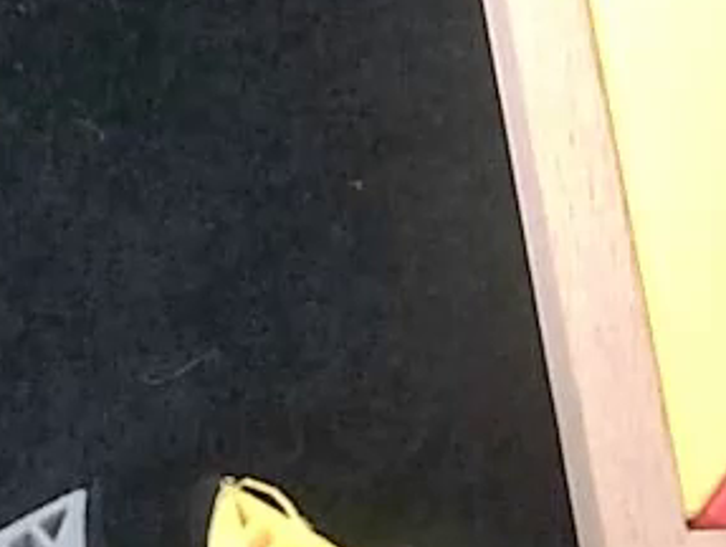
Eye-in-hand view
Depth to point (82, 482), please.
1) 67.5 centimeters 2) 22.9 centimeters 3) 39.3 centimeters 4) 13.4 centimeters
4
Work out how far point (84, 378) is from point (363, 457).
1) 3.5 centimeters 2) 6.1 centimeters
1
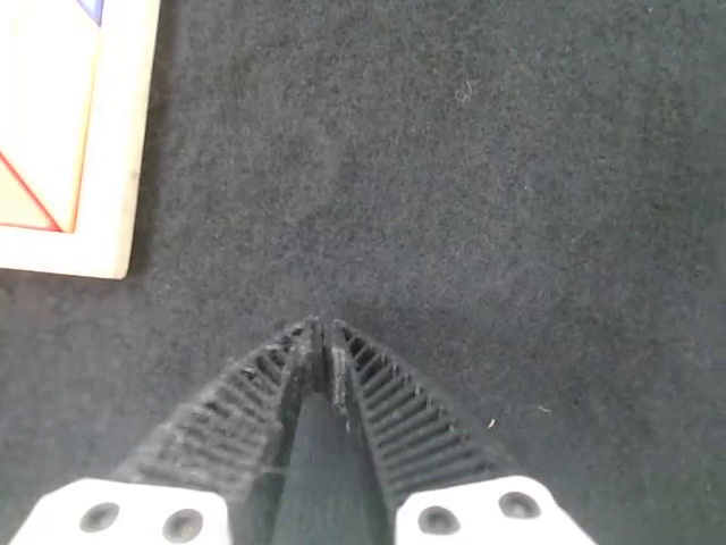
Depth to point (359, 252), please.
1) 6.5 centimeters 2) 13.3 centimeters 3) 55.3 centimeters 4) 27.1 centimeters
2
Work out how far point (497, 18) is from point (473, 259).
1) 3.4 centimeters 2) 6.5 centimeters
2
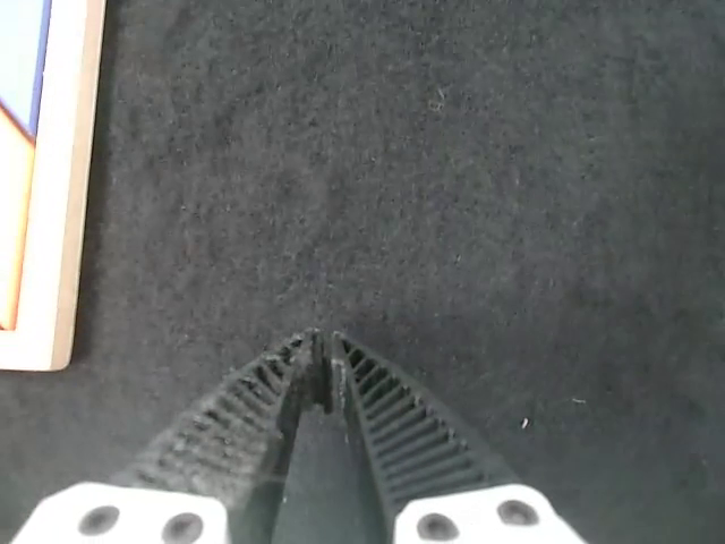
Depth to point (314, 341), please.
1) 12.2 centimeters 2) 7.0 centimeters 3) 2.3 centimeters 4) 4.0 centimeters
1
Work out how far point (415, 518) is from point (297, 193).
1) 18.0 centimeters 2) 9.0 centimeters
2
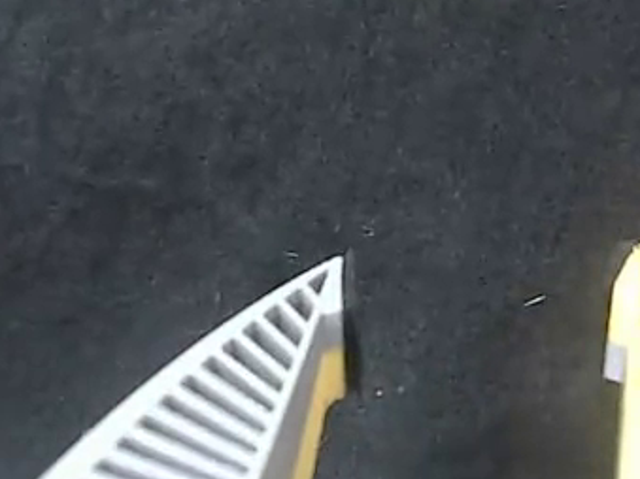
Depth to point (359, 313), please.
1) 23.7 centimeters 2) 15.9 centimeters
2
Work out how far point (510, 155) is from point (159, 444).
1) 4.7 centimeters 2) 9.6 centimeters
2
